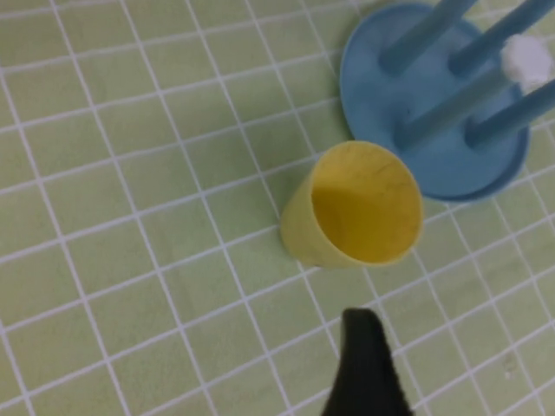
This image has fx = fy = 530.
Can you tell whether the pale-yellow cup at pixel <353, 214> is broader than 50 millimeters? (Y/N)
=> Y
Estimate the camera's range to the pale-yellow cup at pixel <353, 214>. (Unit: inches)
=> approx. 15 inches
